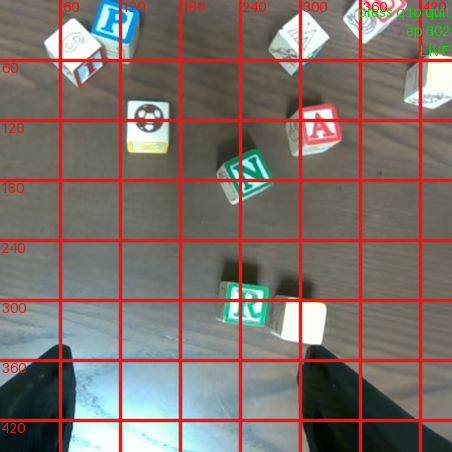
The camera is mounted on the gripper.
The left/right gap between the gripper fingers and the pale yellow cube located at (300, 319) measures 82 mm to the right.
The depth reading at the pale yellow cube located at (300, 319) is 287 mm.
